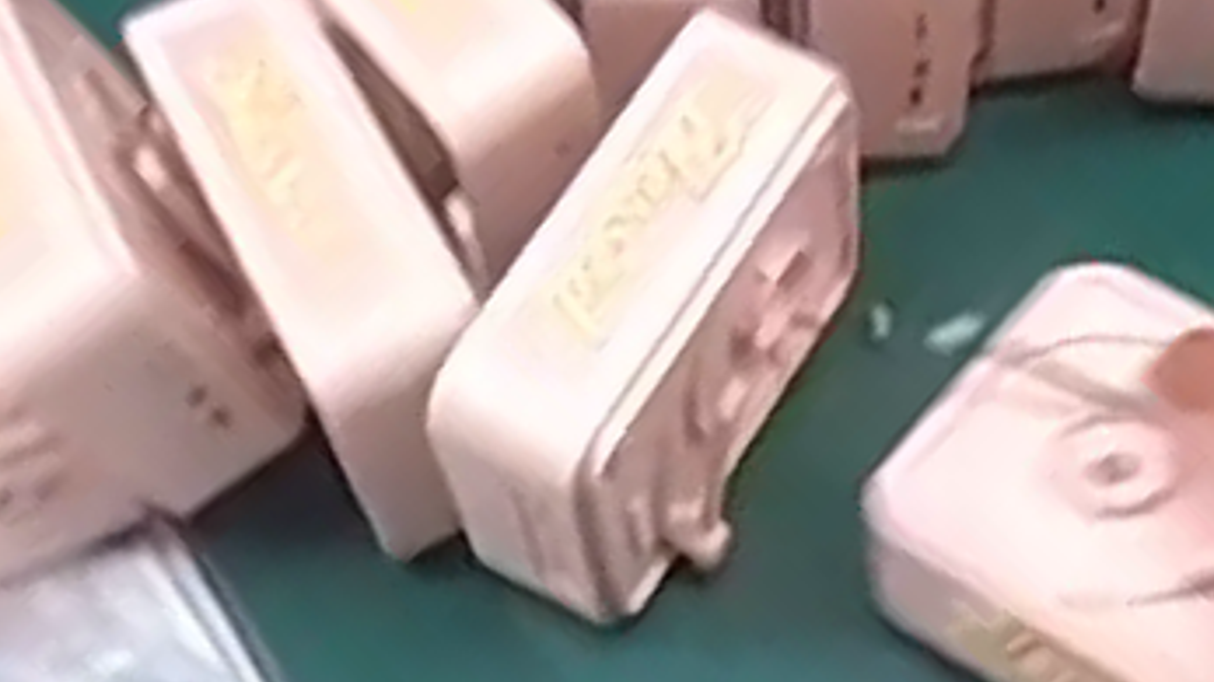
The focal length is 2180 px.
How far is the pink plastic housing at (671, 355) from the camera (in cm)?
52.3
